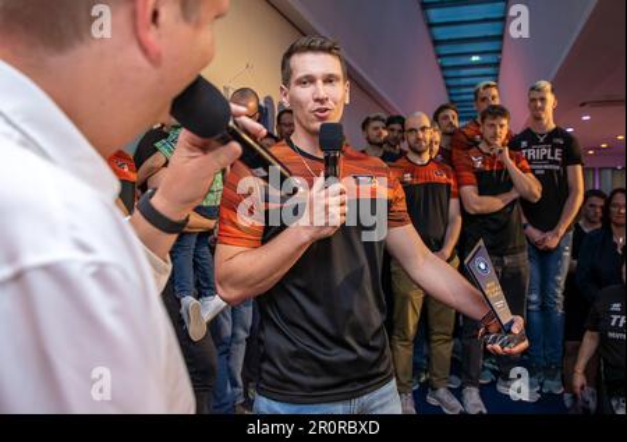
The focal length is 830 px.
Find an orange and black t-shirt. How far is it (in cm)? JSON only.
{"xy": [319, 282], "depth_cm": 184.7}
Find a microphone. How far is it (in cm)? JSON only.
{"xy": [222, 127], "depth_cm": 142.3}
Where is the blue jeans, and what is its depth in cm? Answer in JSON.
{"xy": [339, 407], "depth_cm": 179.5}
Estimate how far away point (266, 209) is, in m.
1.880
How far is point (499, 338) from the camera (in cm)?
176.0
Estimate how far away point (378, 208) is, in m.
1.971
